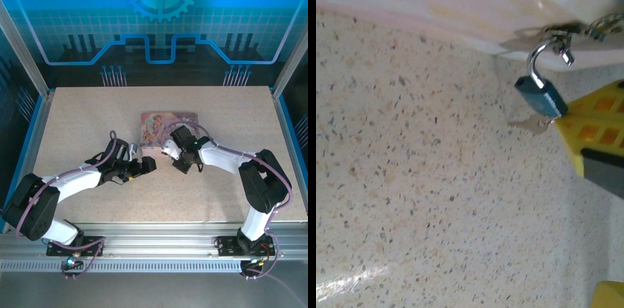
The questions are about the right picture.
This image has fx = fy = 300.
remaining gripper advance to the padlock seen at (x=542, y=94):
10.2 cm
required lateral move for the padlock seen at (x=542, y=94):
Right
